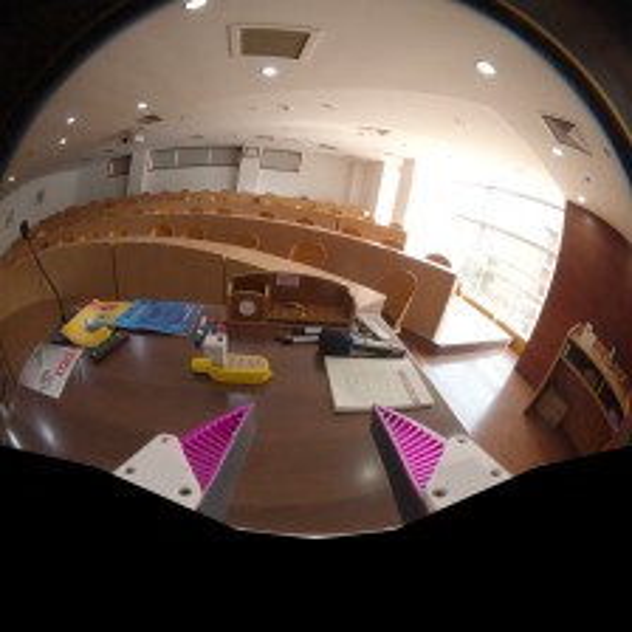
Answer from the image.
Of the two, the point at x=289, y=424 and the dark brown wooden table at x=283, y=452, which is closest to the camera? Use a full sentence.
Checking the point at x=289, y=424 against the dark brown wooden table at x=283, y=452, the one with less depth is the dark brown wooden table at x=283, y=452.

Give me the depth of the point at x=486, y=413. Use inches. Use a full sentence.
From where the picture was taken, the point at x=486, y=413 is about 70.0 in away.

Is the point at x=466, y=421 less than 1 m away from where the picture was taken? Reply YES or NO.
NO

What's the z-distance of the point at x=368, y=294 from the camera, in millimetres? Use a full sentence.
The point at x=368, y=294 lies at roughly 1658 mm from the camera.

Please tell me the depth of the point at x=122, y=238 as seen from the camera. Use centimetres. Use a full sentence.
The estimated depth of the point at x=122, y=238 from the camera is 219.6 cm.

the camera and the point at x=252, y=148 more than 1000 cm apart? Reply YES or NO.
NO

